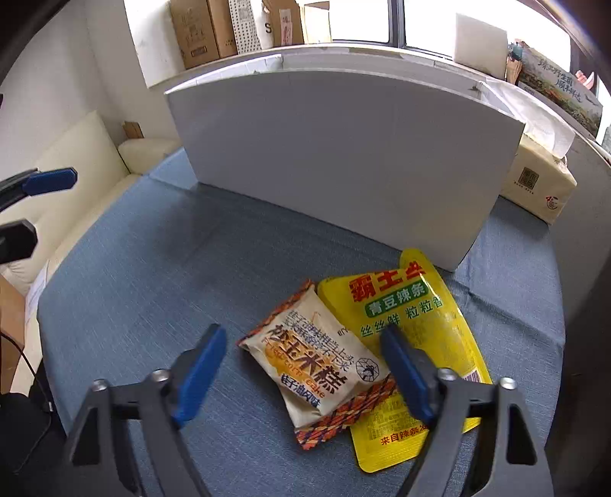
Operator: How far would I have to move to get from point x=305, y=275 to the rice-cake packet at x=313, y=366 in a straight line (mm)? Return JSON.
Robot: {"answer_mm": 70}
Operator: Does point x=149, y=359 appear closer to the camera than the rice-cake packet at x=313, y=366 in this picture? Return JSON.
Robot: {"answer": false}
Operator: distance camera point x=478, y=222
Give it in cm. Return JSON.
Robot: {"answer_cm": 11}
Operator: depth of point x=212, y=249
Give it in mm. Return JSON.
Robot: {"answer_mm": 186}
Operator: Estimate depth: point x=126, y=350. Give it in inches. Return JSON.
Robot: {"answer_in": 5}
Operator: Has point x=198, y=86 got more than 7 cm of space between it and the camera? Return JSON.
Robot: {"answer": true}
